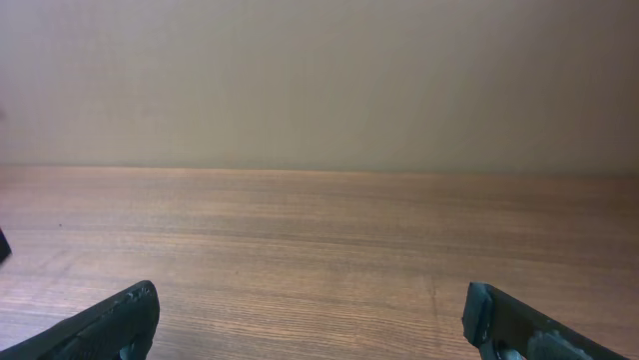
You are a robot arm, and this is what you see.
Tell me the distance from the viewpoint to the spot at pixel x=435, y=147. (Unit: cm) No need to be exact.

About 61cm.

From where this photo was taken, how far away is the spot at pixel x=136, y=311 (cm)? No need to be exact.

It's 8cm away.

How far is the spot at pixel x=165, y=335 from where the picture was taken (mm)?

Close to 309mm.

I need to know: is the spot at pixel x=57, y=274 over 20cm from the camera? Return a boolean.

True

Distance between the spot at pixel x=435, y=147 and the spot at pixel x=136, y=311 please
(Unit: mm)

The distance is about 601mm.

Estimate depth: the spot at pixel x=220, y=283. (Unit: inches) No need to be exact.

It's roughly 15in from the lens.

